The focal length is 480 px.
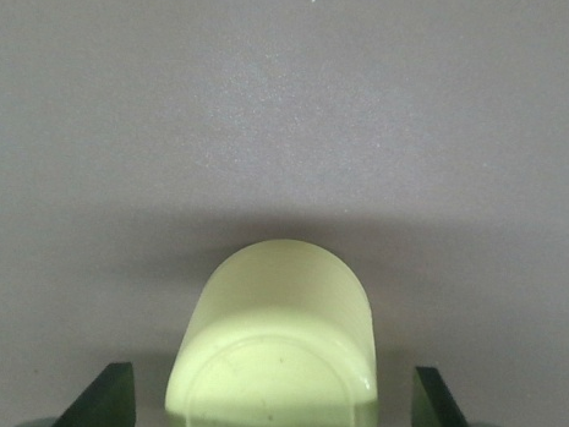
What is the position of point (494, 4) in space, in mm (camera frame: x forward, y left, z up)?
(191, -88, 88)

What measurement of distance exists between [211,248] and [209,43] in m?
0.086

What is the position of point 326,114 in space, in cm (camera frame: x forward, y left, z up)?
(19.8, -1.8, 4.2)

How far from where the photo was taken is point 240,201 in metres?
0.201

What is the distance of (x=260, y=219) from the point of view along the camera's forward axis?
0.201m

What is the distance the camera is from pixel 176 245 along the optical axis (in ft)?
0.668

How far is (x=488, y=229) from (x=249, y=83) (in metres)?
0.118

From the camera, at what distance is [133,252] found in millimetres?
205

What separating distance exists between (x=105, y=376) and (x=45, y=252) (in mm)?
87

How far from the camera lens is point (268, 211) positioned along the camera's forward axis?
0.659ft

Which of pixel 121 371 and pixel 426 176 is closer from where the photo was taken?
pixel 121 371

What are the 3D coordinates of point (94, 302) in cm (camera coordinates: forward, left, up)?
(20.7, 8.1, -3.8)

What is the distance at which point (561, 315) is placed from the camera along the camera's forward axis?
196 millimetres

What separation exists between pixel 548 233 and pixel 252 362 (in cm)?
14.4

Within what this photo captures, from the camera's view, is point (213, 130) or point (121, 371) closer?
point (121, 371)

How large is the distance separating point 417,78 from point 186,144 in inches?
3.98

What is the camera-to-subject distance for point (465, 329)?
19.9 cm

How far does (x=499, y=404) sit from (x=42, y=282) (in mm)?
204

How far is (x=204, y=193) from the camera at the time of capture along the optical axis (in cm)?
20.2

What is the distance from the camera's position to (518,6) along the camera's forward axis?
0.626 feet
